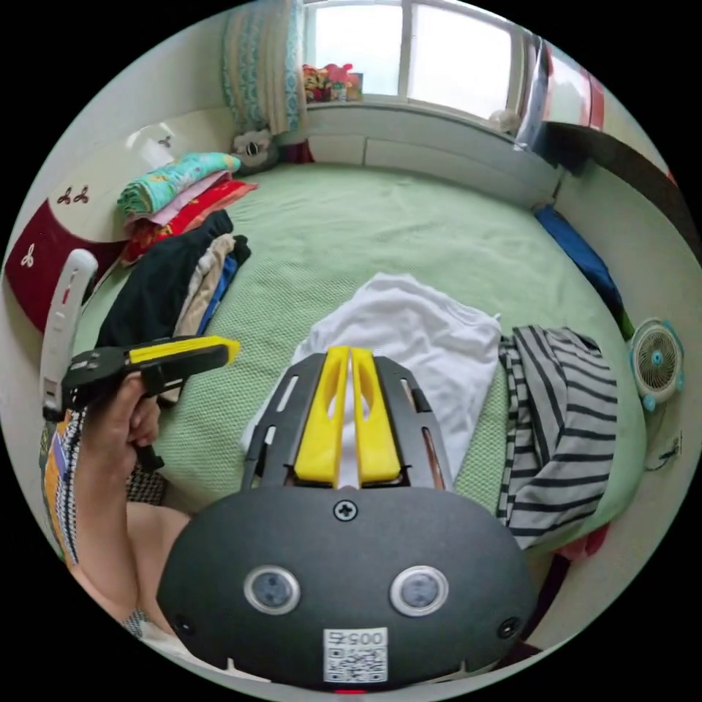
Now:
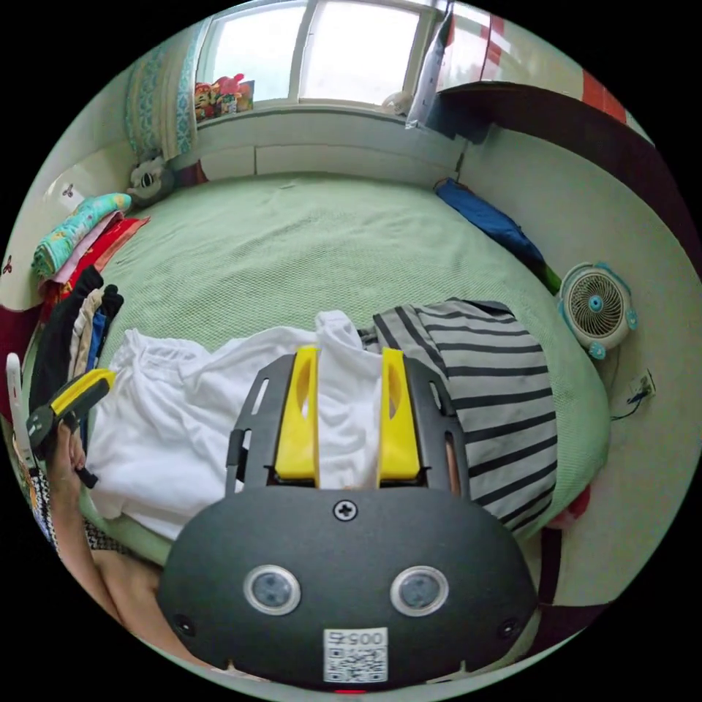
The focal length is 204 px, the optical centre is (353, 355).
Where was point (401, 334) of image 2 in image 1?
[534, 348]
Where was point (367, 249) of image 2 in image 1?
[493, 265]
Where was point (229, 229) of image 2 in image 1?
[361, 213]
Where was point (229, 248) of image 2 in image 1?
[369, 233]
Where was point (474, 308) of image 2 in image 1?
[578, 339]
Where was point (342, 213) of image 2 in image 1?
[463, 223]
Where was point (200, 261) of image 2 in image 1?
[341, 237]
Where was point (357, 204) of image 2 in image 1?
[472, 216]
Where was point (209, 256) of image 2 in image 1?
[349, 234]
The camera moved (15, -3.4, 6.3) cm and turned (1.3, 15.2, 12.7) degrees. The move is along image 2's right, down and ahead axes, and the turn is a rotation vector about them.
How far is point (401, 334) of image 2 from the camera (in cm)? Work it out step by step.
In image 1: (534, 348)
Lens distortion: too large to triangulate
Depth by eye ~ 26.7 cm
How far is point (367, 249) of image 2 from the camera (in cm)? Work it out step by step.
In image 1: (493, 265)
Lens distortion: too large to triangulate
Depth by eye ~ 45.3 cm
